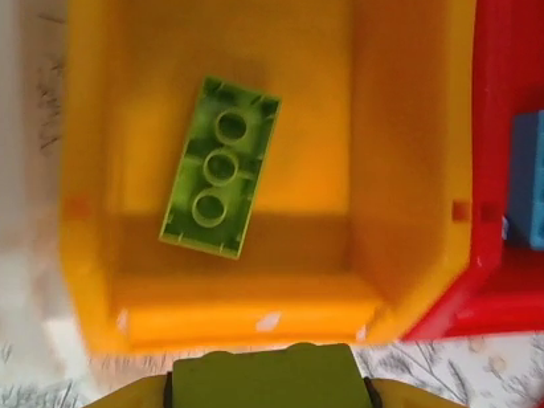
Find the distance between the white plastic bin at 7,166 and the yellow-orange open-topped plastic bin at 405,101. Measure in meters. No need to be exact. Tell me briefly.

I'd say 0.13 metres.

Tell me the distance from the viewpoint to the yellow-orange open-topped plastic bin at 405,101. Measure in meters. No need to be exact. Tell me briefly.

Around 0.18 metres.

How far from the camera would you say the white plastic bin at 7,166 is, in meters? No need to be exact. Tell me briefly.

0.13 metres or so.

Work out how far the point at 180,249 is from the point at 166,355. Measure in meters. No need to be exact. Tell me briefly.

About 0.05 metres.

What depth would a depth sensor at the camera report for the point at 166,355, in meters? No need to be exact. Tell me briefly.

That's 0.22 metres.

